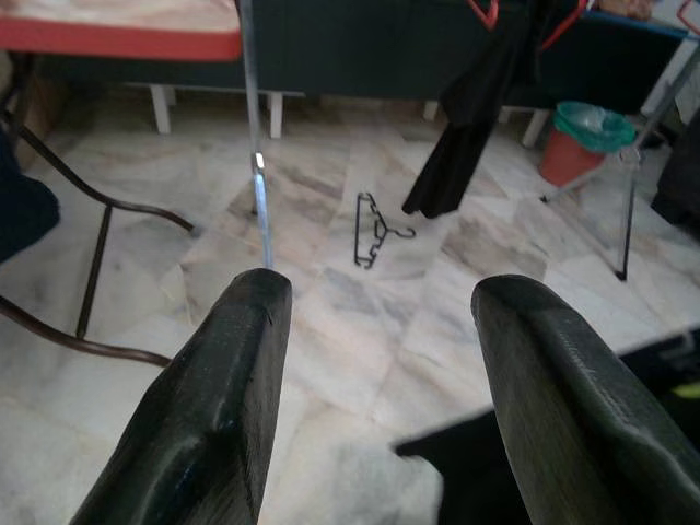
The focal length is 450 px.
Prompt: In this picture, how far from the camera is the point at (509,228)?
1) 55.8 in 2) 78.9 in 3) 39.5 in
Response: 1) 55.8 in

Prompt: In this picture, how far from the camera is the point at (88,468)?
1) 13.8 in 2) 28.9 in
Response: 2) 28.9 in

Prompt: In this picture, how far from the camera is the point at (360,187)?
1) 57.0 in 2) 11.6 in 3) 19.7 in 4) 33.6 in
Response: 1) 57.0 in

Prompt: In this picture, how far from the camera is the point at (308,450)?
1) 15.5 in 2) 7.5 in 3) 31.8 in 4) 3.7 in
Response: 3) 31.8 in

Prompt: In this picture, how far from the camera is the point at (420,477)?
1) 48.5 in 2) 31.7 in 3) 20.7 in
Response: 2) 31.7 in

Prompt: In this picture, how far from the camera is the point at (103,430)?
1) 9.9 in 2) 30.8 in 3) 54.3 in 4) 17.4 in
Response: 2) 30.8 in

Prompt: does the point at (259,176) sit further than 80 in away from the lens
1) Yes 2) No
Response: 2) No

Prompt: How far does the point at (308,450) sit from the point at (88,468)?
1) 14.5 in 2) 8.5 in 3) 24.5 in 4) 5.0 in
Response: 1) 14.5 in

